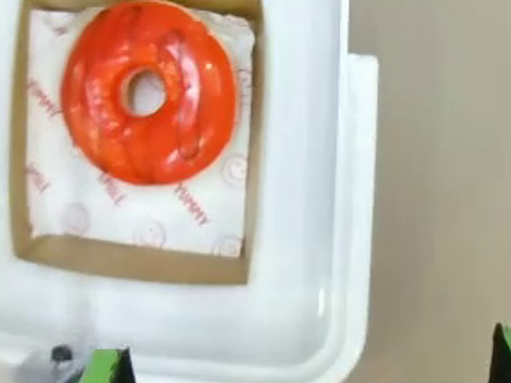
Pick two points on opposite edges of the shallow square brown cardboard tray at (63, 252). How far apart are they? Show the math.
True size ≈ 13.4 cm
Edge pixels: (10, 126), (261, 138)
Size in the image = √((261 - 10)² + (138 - 126)²) = 251 px
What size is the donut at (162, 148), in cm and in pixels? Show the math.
True size ≈ 8.9 cm
Edge pixels: (148, 0), (148, 184)
Size in the image = 184 - 0 = 184 px
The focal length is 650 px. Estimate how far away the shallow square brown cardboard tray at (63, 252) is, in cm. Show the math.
Depth = focal length × true size / size in the image = 650 × 13.4 / 251 = 34.7 cm
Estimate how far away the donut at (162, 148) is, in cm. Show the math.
Depth = focal length × true size / size in the image = 650 × 8.9 / 184 = 31.4 cm
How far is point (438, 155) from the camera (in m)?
0.327
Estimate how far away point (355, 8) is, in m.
0.326
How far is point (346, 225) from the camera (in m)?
0.310
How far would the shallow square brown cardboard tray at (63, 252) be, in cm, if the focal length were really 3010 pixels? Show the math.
Depth = focal length × true size / size in the image = 3010 × 13.4 / 251 = 160.7 cm
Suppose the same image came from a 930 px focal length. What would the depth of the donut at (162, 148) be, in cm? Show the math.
Depth = focal length × true size / size in the image = 930 × 8.9 / 184 = 45.0 cm
